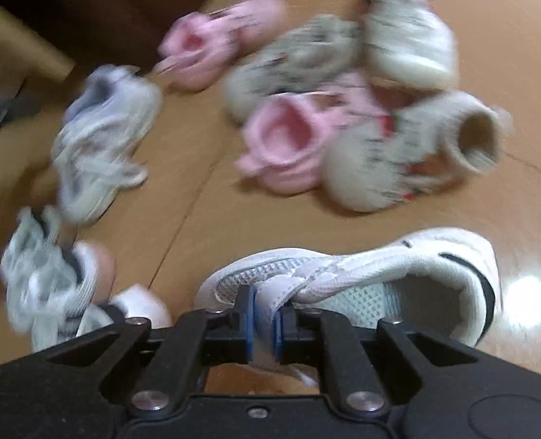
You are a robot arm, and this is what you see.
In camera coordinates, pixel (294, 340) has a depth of 4 in.
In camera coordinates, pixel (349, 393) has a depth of 2 in.
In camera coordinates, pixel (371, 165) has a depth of 10 in.
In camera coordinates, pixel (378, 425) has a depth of 2 in.
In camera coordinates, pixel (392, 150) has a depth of 9 in.
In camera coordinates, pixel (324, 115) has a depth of 10 in.
